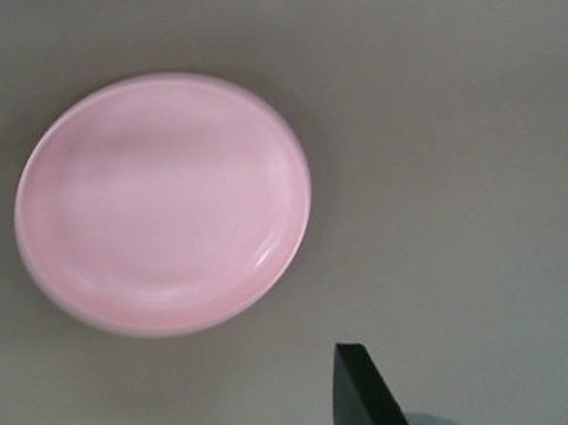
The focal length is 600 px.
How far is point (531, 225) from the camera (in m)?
0.480
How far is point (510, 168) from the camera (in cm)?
45.6
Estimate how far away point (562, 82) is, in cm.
43.3
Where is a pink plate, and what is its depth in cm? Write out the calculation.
Location: (163, 197)
Edges: (16, 204), (308, 204)
Span in the image = 308 - 16 = 292 px
True span ≈ 19.7 cm
Distance from the camera = focal length · true span / span in the image = 600 · 19.7 / 292 = 40.5 cm
